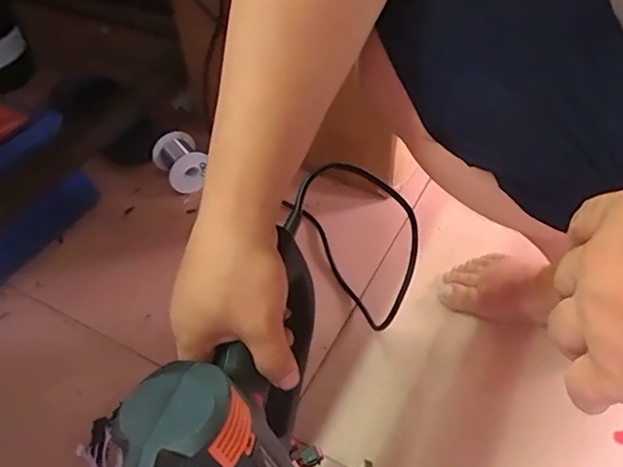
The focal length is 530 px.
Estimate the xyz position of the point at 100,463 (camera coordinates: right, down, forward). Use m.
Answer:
(-0.200, 0.218, 0.499)

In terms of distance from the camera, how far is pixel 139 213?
2.463 feet

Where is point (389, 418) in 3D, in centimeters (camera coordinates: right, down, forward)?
(7.8, 18.5, 52.4)

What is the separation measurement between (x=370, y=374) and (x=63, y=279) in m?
0.41

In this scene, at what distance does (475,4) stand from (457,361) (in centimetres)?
36.3

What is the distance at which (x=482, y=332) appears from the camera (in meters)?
0.59

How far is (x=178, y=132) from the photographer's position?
76.6cm

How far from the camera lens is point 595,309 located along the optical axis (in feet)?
0.59

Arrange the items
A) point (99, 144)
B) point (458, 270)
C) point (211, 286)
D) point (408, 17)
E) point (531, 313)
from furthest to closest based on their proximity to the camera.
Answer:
point (99, 144) → point (458, 270) → point (531, 313) → point (408, 17) → point (211, 286)

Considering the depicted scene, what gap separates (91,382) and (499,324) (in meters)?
0.48

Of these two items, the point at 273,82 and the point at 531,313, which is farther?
the point at 531,313

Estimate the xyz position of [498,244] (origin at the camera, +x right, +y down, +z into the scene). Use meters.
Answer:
(0.235, 0.014, 0.659)

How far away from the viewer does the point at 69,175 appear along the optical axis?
2.317 ft

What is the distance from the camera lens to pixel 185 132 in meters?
0.81

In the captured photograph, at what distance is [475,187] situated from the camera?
0.41 meters

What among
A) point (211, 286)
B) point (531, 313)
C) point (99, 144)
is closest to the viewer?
point (211, 286)

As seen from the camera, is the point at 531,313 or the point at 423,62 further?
the point at 531,313

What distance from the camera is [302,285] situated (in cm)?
39.3

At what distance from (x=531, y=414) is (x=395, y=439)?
0.14 meters

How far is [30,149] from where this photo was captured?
0.65 metres

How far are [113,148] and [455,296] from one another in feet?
1.65

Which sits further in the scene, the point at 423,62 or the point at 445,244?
the point at 445,244
